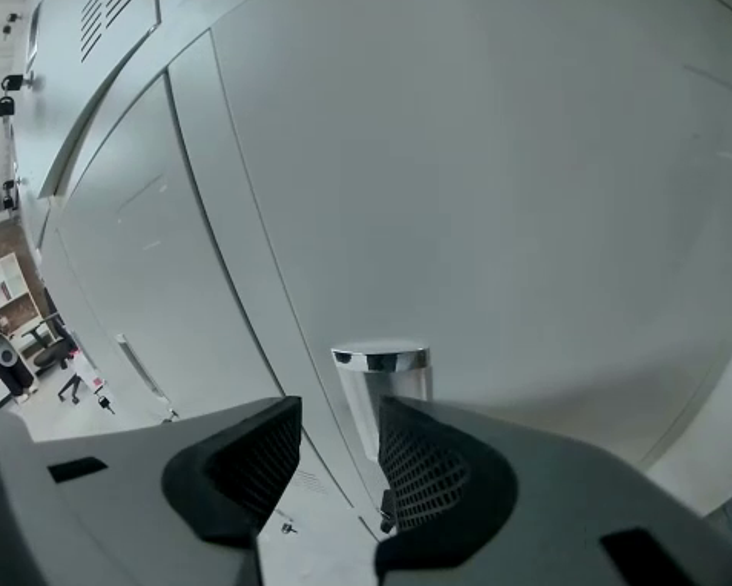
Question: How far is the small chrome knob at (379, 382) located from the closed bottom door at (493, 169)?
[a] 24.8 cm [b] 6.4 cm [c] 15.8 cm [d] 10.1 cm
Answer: d

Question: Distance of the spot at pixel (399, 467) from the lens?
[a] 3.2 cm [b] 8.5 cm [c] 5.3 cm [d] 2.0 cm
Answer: b

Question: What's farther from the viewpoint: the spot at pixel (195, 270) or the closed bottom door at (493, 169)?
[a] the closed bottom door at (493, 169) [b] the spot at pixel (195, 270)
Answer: b

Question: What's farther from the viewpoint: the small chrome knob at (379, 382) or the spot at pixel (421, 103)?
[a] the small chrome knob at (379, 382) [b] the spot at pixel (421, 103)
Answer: a

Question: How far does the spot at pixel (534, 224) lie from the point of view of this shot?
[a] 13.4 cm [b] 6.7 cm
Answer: b

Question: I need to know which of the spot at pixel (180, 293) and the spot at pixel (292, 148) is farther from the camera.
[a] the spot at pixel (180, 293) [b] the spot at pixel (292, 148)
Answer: a

